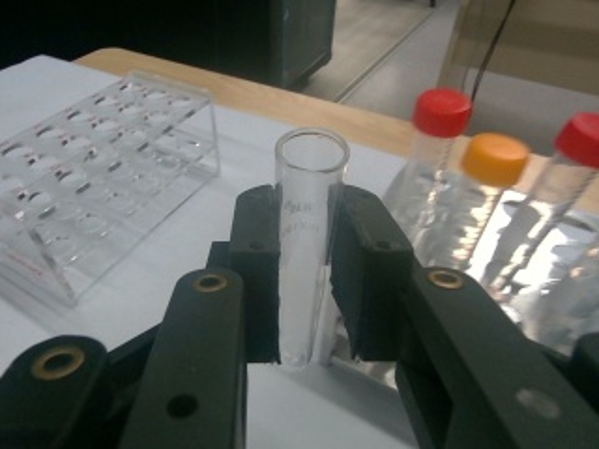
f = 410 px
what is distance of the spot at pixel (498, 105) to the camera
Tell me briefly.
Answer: The depth of the spot at pixel (498, 105) is 6.2 feet.
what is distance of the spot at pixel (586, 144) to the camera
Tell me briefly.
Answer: The depth of the spot at pixel (586, 144) is 0.5 feet.
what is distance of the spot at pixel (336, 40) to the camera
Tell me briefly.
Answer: The depth of the spot at pixel (336, 40) is 8.0 feet.
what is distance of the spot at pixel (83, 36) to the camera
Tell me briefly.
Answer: The depth of the spot at pixel (83, 36) is 4.1 feet.
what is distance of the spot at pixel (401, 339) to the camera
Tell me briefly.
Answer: The depth of the spot at pixel (401, 339) is 0.3 feet.
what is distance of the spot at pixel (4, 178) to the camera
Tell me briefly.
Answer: The depth of the spot at pixel (4, 178) is 0.7 feet.
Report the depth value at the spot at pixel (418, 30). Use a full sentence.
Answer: Seen from the camera, the spot at pixel (418, 30) lies at a depth of 8.7 feet.
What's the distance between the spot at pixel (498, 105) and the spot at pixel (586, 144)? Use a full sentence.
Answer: The spot at pixel (586, 144) lies at a distance from the spot at pixel (498, 105) of about 6.5 feet.
